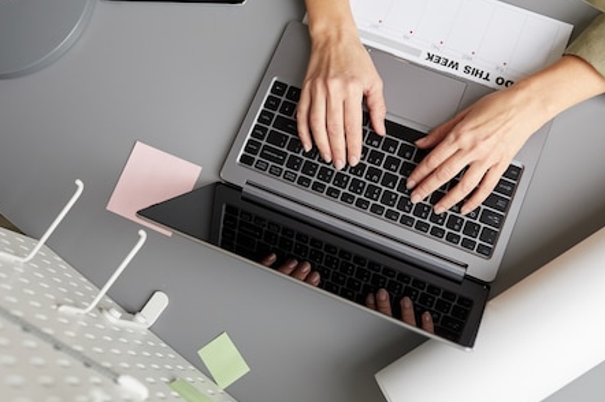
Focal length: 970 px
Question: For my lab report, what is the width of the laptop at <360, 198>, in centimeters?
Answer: Just about 30 cm.

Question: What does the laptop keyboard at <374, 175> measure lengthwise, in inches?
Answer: Best guess, 11 in.

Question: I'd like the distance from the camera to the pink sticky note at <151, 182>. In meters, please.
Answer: Looks like 1.06 m.

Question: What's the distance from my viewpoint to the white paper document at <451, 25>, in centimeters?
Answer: I'd say 105 cm.

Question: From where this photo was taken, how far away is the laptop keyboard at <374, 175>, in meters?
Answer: Around 1.01 m.

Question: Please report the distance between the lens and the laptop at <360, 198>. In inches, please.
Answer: I'd say 40 in.

